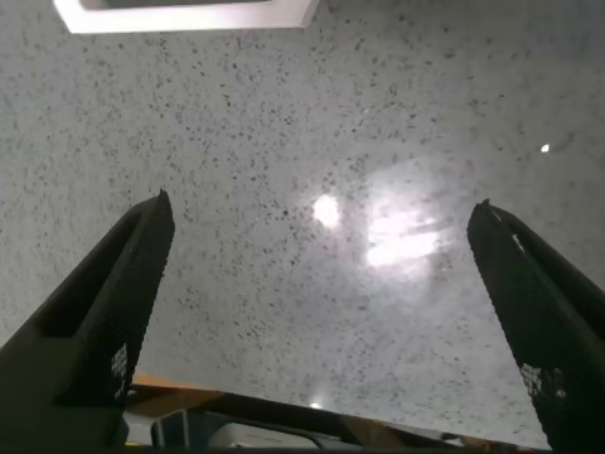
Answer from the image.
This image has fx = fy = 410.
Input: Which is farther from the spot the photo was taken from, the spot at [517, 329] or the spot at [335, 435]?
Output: It's the spot at [335, 435].
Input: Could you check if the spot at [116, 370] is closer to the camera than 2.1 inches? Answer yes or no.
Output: No.
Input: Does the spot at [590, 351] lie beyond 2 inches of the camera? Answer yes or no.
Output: Yes.
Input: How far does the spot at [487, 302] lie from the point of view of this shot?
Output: About 10.8 inches.
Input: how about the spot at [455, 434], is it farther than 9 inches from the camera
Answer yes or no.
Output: Yes.
